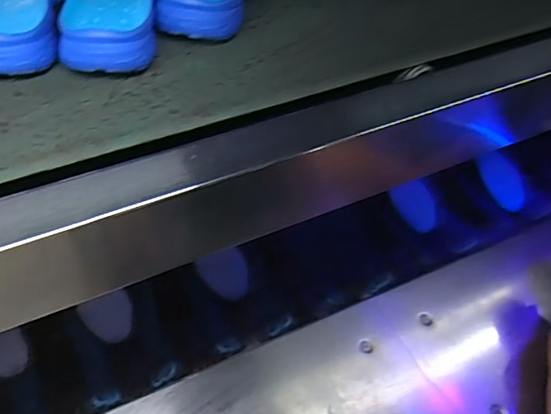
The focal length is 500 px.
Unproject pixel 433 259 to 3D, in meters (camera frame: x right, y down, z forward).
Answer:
(0.277, 0.092, 0.969)

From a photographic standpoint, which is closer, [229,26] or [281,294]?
[229,26]

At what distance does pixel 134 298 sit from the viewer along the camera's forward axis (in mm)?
726

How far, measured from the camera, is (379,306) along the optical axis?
2.625ft

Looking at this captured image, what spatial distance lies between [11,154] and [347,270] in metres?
0.621

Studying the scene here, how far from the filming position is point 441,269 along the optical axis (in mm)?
855

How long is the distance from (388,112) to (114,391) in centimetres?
53.6

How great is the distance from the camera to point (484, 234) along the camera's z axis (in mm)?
951

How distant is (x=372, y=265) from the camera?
0.862 metres

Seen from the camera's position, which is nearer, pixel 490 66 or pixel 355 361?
pixel 490 66

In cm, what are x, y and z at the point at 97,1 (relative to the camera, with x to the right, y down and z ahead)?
(-16.5, -19.1, 42.8)

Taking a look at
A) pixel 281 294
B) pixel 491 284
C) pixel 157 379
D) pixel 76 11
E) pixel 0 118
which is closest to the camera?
pixel 0 118

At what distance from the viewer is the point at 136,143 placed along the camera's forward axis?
1.162 ft

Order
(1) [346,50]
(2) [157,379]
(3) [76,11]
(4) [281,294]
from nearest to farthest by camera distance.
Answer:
(3) [76,11] → (1) [346,50] → (2) [157,379] → (4) [281,294]

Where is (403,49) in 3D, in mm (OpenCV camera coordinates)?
(116, -148, 481)

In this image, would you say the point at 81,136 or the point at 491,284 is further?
the point at 491,284

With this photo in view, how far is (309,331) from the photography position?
0.738m

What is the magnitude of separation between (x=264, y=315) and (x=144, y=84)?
52.4cm

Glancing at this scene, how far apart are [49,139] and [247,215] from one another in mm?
489

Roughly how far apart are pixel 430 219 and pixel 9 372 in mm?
755

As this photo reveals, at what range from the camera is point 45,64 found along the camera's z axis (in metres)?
0.377

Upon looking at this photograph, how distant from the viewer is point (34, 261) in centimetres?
65.8

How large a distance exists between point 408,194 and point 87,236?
1.931 ft
